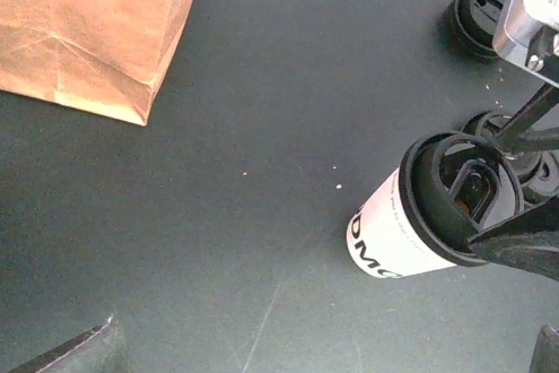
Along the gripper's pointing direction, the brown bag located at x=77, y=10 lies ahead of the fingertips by 0.179 m.
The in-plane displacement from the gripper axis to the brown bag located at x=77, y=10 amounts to 0.136 m left and 0.061 m up.
